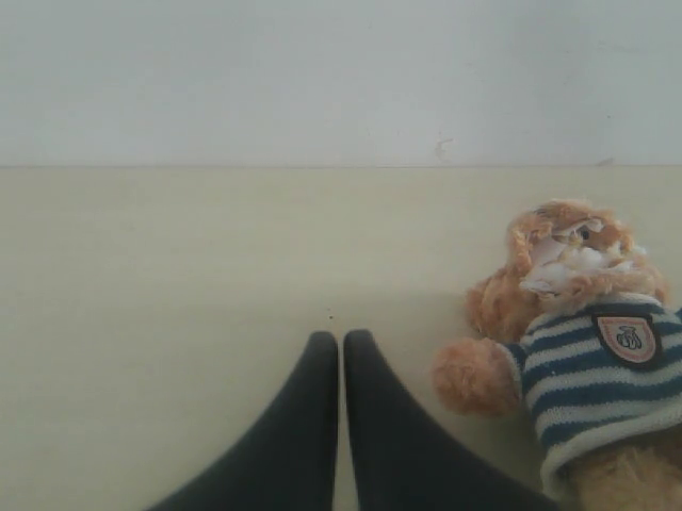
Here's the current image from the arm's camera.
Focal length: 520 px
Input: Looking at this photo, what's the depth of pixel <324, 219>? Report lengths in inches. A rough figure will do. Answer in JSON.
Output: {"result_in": 22}
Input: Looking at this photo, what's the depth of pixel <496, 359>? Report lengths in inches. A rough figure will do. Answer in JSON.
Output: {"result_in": 12}
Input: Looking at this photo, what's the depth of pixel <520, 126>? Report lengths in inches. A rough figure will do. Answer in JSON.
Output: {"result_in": 26}
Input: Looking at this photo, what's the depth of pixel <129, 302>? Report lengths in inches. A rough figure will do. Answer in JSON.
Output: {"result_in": 17}
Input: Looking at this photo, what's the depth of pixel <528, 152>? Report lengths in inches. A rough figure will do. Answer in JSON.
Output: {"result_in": 27}
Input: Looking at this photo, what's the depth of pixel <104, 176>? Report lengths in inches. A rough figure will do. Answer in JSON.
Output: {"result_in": 26}
